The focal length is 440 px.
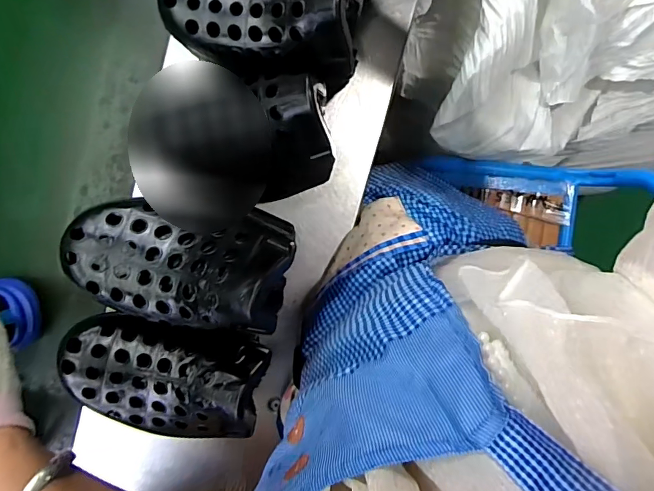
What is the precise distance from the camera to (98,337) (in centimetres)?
30.9

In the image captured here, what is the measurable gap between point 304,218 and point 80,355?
0.248 meters

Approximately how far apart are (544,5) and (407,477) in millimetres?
557

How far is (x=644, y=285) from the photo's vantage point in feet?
0.527

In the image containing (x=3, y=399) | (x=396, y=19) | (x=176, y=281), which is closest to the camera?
(x=176, y=281)

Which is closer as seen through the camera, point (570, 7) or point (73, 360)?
point (73, 360)

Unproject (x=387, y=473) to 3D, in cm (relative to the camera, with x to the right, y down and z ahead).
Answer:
(2.5, 9.5, 18.7)

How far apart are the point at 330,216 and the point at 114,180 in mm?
245

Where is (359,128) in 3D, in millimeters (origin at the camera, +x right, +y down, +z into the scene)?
(33, -123, 470)

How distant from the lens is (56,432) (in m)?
0.513

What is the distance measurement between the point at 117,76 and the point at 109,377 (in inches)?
13.30

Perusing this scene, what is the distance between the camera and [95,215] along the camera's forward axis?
28.7 cm

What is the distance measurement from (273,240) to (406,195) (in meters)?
0.220

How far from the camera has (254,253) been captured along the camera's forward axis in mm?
281

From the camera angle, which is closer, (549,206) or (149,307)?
(149,307)

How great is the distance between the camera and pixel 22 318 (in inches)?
18.21

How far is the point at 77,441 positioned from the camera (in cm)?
50.1

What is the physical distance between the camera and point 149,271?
27.8cm

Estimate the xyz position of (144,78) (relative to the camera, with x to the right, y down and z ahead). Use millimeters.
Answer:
(-198, -181, 475)

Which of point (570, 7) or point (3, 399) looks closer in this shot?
point (3, 399)

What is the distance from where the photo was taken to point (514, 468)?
0.166 m

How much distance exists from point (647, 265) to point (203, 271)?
0.221m

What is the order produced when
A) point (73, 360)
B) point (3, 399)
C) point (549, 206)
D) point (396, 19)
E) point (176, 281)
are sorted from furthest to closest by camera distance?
point (549, 206), point (396, 19), point (3, 399), point (73, 360), point (176, 281)
